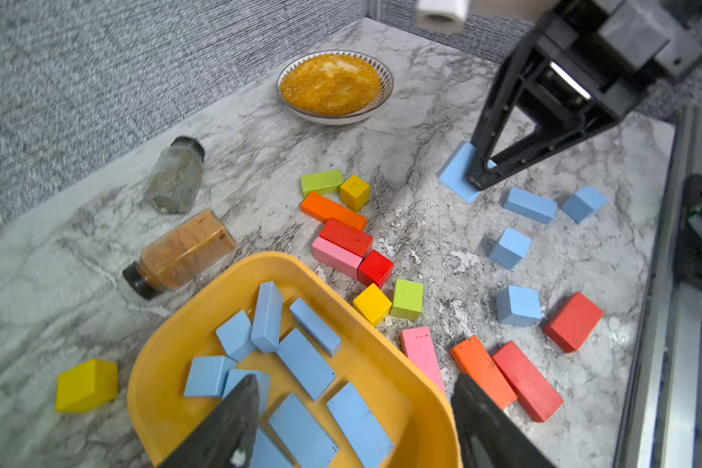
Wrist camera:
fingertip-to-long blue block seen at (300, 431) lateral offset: left: 4 centimeters
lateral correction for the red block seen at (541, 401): right
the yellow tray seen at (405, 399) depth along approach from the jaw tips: 9 centimeters
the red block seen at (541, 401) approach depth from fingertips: 9 centimeters
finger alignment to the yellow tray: right: 5 centimeters, down: 15 centimeters
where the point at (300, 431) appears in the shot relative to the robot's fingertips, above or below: below
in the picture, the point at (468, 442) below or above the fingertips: below
